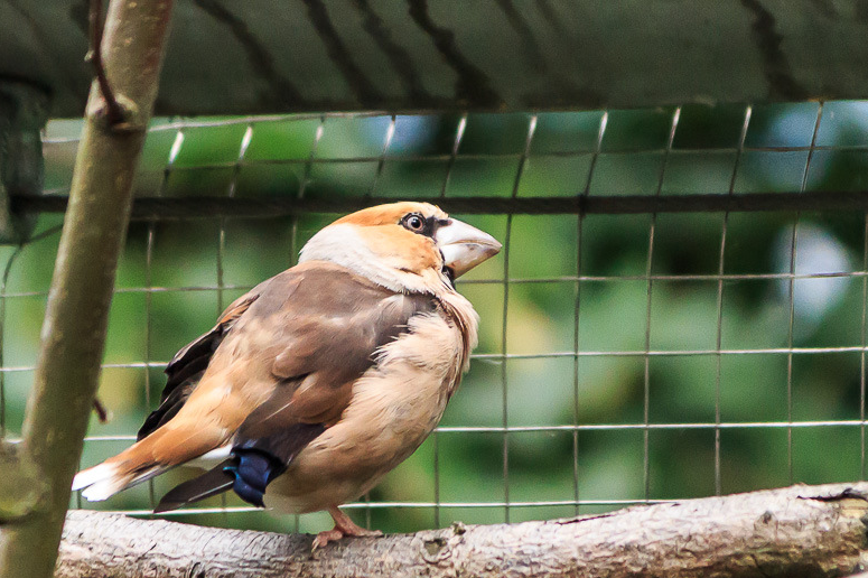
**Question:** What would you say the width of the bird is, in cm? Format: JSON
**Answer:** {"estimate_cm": 7.3}

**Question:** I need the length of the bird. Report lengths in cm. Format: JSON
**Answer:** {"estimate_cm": 15.5}

